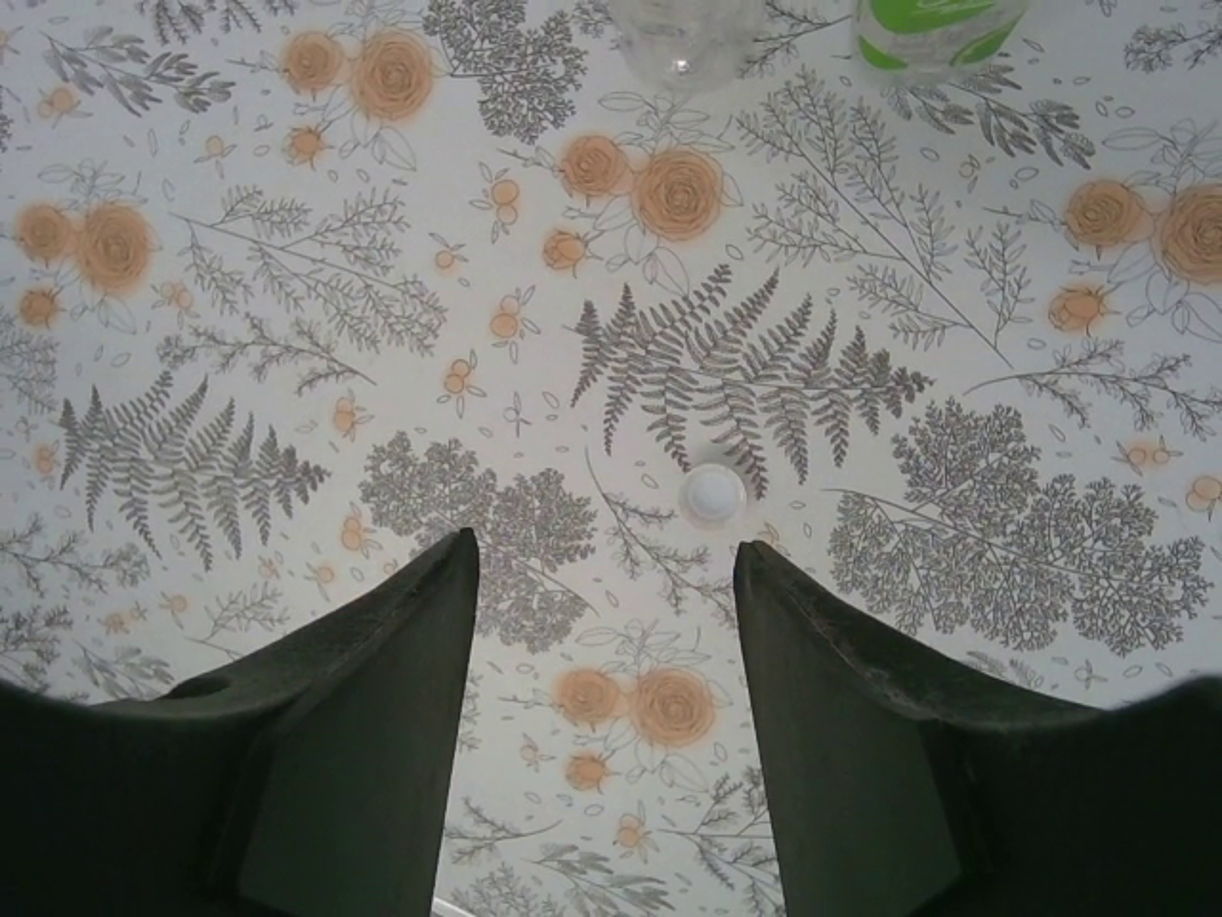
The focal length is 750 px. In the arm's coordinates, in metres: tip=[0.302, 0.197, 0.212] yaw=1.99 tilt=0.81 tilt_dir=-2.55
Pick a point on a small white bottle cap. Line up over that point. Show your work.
Small white bottle cap: at (715, 495)
Going straight down, the gripper lands at: (691, 466)
Error right in the picture: about 0.012 m
Error up in the picture: about -0.013 m
Picture right, in the arm's axes = (cos(yaw), sin(yaw)) = (cos(1.99), sin(1.99)) = (-0.407, 0.913)
Picture up, in the arm's axes = (-sin(yaw), cos(yaw)) = (-0.913, -0.407)
Move = error right * picture right + error up * picture up = 0.012 * (-0.407, 0.913) + (-0.013) * (-0.913, -0.407) = (0.007, 0.016) m
Target = tip + move = (0.302, 0.197) + (0.007, 0.016) = (0.309, 0.213) m
Distance to move = sqrt(0.007^2 + 0.016^2) = 0.017 m
Already lined up (within 0.02 m)? 0.017 < 0.02, so yes
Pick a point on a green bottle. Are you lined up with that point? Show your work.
Green bottle: at (938, 27)
Going straight down, the gripper lands at: (691, 466)
Error right in the picture: about 0.088 m
Error up in the picture: about 0.157 m
Picture right, in the arm's axes = (cos(yaw), sin(yaw)) = (cos(1.99), sin(1.99)) = (-0.407, 0.913)
Picture up, in the arm's axes = (-sin(yaw), cos(yaw)) = (-0.913, -0.407)
Move = error right * picture right + error up * picture up = 0.088 * (-0.407, 0.913) + 0.157 * (-0.913, -0.407) = (-0.179, 0.016) m
Target = tip + move = (0.302, 0.197) + (-0.179, 0.016) = (0.123, 0.213) m
Distance to move = sqrt((-0.179)^2 + 0.016^2) = 0.180 m
Lined up (within 0.02 m)? 0.180 >= 0.02, so no
